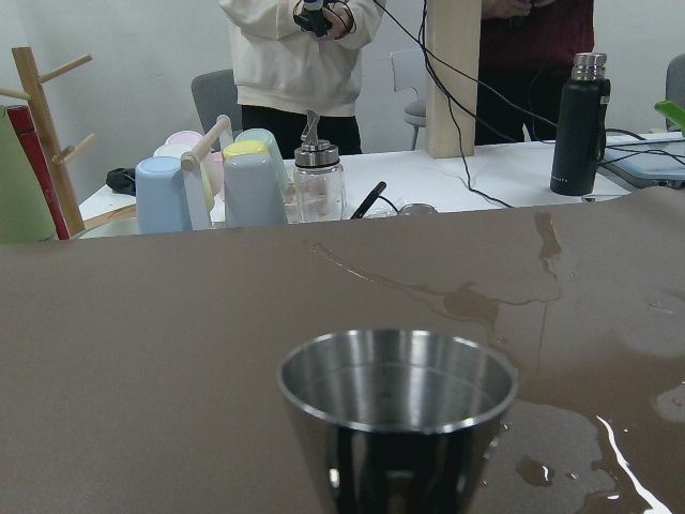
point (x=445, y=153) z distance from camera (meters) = 1.11
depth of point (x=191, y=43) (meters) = 2.14
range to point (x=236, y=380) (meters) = 0.31
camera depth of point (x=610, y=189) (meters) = 0.88
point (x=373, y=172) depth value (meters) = 1.04
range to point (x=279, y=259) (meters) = 0.45
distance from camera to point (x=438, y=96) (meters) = 1.06
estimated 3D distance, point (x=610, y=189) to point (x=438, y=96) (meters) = 0.40
